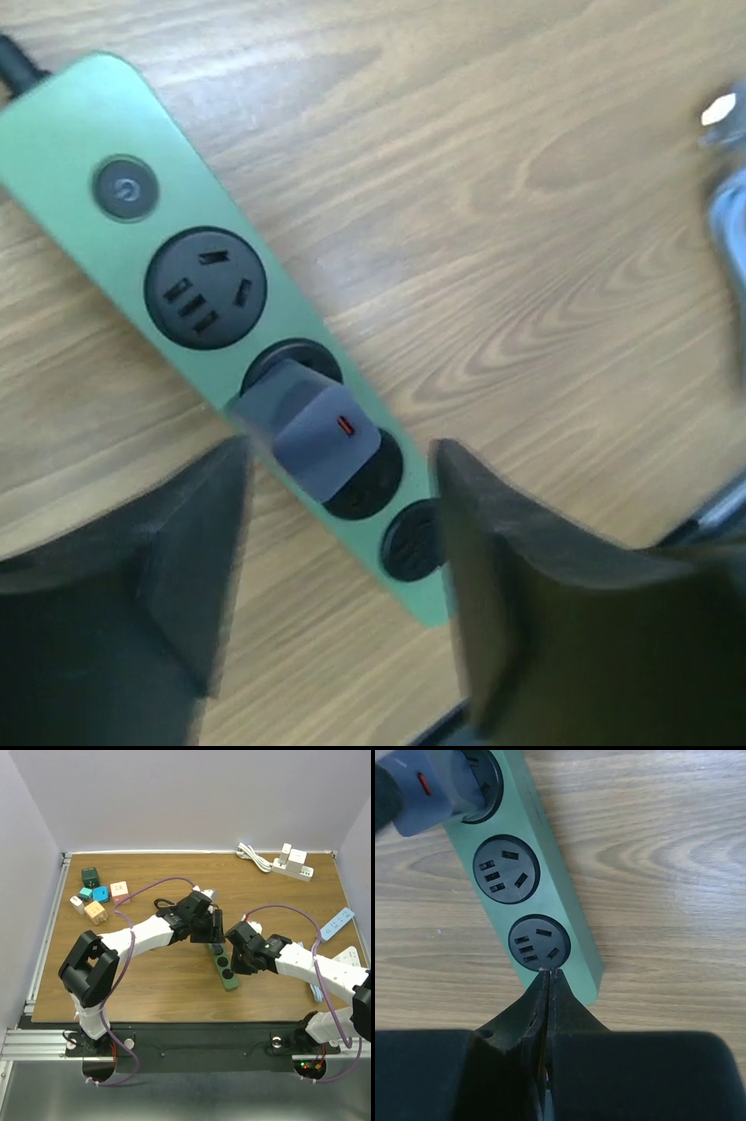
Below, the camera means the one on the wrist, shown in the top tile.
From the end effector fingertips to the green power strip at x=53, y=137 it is 10.6 cm.
